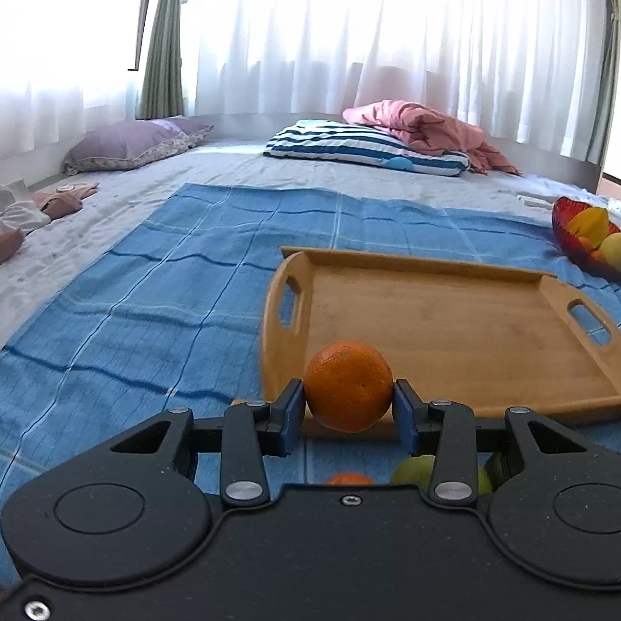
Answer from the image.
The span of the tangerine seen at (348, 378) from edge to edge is 3.6 centimeters.
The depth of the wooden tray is 33.7 centimeters.
